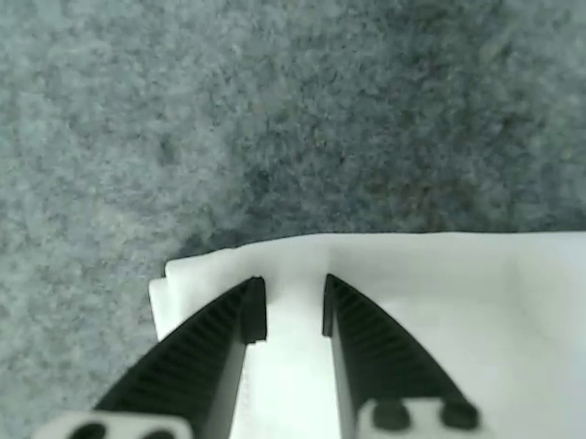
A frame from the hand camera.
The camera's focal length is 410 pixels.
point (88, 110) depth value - 0.12 m
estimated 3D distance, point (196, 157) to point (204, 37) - 0.03 m
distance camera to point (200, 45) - 0.11 m
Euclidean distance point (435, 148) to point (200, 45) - 0.07 m
